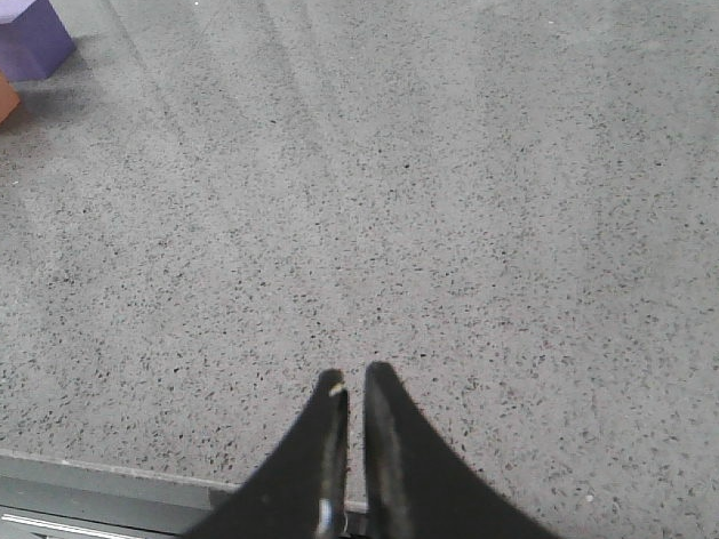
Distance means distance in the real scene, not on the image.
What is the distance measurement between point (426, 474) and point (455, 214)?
0.899 feet

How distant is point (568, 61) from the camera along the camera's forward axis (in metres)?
0.414

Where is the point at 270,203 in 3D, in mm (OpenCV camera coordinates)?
(-60, -44, 376)

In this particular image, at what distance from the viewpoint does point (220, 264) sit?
13.70 inches

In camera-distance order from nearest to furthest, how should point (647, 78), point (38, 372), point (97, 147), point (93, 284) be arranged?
point (38, 372) < point (93, 284) < point (647, 78) < point (97, 147)

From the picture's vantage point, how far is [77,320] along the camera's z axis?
1.118 ft

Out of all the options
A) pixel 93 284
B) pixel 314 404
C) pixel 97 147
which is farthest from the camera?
pixel 97 147

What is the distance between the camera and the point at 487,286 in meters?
0.300

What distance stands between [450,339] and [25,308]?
0.266 meters

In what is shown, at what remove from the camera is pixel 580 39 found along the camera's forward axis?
1.407 ft

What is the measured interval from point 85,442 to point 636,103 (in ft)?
1.256

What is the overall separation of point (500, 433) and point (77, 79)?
52.0cm

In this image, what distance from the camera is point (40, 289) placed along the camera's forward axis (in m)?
0.364

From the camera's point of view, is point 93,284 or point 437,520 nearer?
point 437,520

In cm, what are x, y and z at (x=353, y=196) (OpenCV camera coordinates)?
(-0.4, -4.7, 36.4)

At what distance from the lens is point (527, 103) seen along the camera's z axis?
392 millimetres

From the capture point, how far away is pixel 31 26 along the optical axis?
1.771 ft

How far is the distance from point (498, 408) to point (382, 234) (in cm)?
12.7

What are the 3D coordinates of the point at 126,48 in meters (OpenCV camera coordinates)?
(-0.239, -0.226, 0.572)

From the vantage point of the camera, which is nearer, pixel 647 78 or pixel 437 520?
pixel 437 520

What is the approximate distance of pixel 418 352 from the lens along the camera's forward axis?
0.925 ft

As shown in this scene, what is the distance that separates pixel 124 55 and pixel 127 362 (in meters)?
0.382

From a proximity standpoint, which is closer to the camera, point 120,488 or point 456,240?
point 120,488
